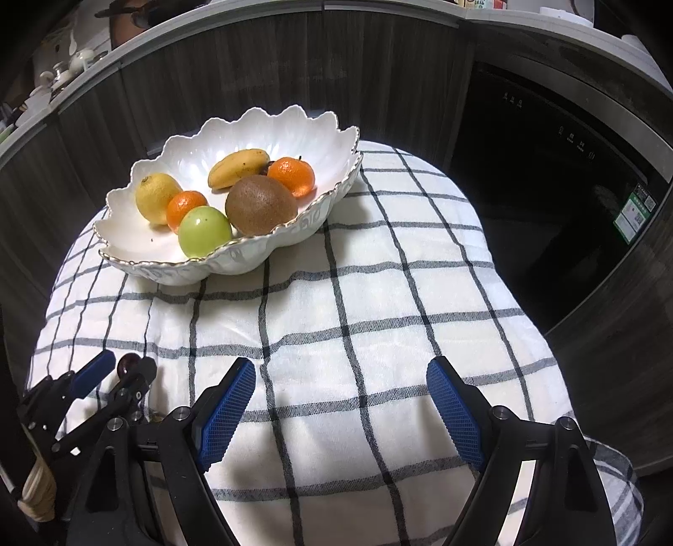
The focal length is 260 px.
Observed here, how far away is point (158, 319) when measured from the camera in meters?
0.182

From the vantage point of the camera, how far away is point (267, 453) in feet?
0.434

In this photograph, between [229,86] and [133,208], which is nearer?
[133,208]

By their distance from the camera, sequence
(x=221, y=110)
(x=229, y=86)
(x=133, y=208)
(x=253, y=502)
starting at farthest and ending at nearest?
(x=221, y=110) → (x=229, y=86) → (x=133, y=208) → (x=253, y=502)

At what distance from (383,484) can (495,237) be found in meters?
0.653

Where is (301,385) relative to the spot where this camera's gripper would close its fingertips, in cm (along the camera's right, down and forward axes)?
(-2.6, 2.6, 3.0)

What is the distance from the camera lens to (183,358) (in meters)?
0.166

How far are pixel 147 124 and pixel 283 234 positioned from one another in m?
0.805

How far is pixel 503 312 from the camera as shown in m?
0.188

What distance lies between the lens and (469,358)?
16.7 centimetres

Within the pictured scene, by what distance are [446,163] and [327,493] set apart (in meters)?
0.914

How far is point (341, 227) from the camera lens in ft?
0.795

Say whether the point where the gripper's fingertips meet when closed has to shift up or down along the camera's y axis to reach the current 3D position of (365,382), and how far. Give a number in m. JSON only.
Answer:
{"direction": "down", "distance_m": 0.024}

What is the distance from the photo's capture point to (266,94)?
538 millimetres

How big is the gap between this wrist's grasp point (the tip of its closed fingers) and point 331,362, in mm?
42

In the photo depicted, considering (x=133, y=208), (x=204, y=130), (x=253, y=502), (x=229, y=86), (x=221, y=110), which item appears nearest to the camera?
(x=253, y=502)

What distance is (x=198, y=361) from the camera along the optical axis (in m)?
0.166

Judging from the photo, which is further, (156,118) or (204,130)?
(156,118)

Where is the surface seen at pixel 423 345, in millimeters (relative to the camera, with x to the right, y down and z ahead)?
(59, 40, 175)

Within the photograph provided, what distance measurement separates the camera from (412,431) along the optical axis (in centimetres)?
14.0

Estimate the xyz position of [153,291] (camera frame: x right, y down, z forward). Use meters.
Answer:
(-0.179, 0.002, 0.201)

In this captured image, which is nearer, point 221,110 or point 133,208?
point 133,208

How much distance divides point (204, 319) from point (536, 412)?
0.269m

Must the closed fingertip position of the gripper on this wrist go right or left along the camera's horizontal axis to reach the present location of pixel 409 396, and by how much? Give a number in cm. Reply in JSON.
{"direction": "right", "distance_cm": 4.3}

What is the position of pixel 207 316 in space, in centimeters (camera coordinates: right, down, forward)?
(-10.7, 2.2, 18.8)

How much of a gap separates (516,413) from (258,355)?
192 millimetres

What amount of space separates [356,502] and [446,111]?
883mm
